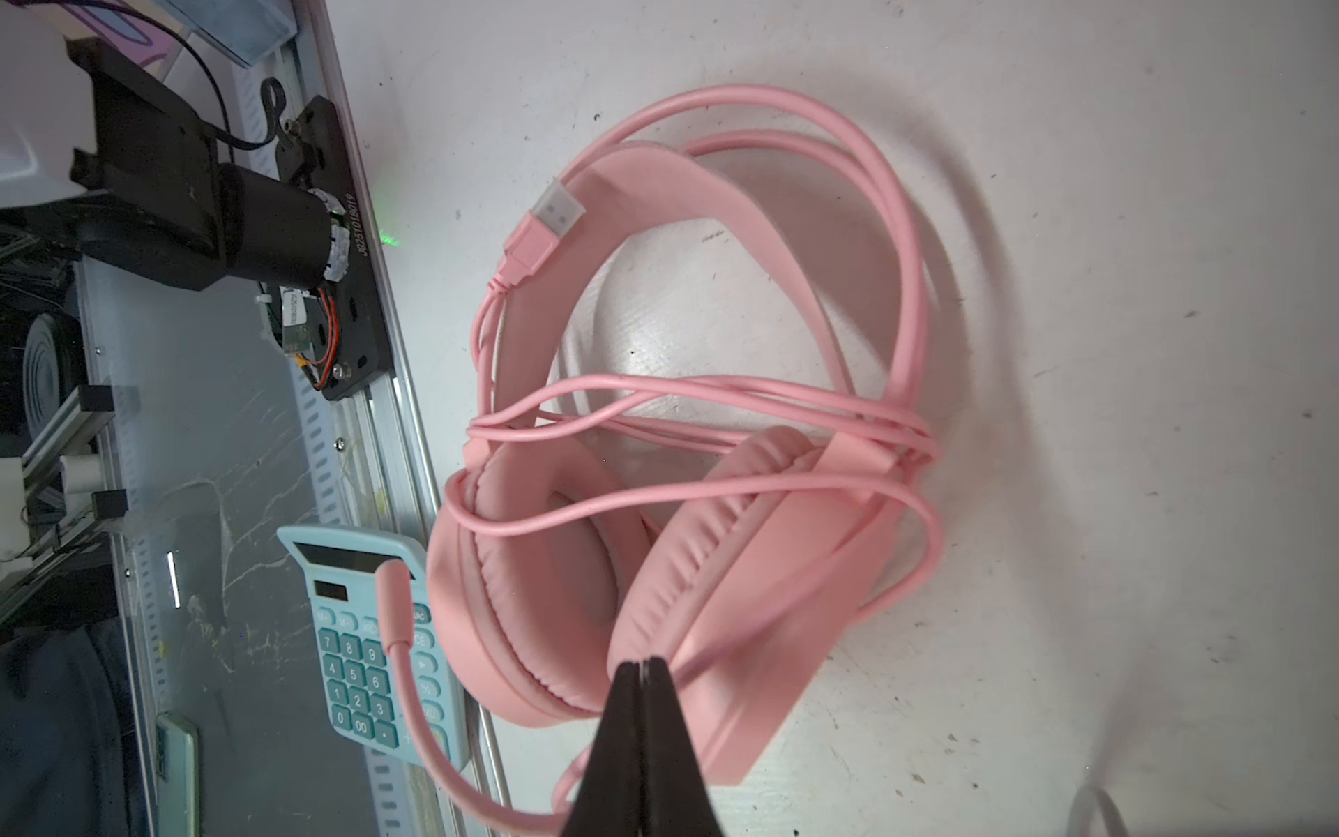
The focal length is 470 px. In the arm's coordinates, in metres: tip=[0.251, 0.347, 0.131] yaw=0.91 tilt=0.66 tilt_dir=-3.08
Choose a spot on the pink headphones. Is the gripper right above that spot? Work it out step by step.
Pink headphones: at (746, 588)
Spot straight below the gripper: (676, 643)
Gap right in the image: about 0.016 m
Gap up in the image: about 0.014 m
Image right, in the arm's axes = (cos(yaw), sin(yaw)) = (cos(0.91), sin(0.91)) = (0.614, 0.790)
Image up, in the arm's axes = (-sin(yaw), cos(yaw)) = (-0.790, 0.614)
Move = gap right * image right + gap up * image up = 0.016 * (0.614, 0.790) + 0.014 * (-0.790, 0.614) = (-0.001, 0.021) m
Target = tip + move = (0.251, 0.347) + (-0.001, 0.021) = (0.250, 0.368) m
Distance to move = sqrt((-0.001)^2 + 0.021^2) = 0.021 m
Lined up (within 0.02 m)? 0.021 >= 0.02, so no
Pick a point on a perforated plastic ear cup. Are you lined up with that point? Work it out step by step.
Perforated plastic ear cup: at (518, 614)
Spot straight below the gripper: (676, 643)
Gap right in the image: about -0.053 m
Gap up in the image: about -0.005 m, after correcting for the viewing angle (in raw pixels, the point is above the landing spot)
Image right, in the arm's axes = (cos(yaw), sin(yaw)) = (cos(0.91), sin(0.91)) = (0.614, 0.790)
Image up, in the arm's axes = (-sin(yaw), cos(yaw)) = (-0.790, 0.614)
Move = gap right * image right + gap up * image up = -0.053 * (0.614, 0.790) + (-0.005) * (-0.790, 0.614) = (-0.029, -0.045) m
Target = tip + move = (0.251, 0.347) + (-0.029, -0.045) = (0.222, 0.302) m
Distance to move = sqrt((-0.029)^2 + (-0.045)^2) = 0.054 m
Lined up (within 0.02 m)? 0.054 >= 0.02, so no
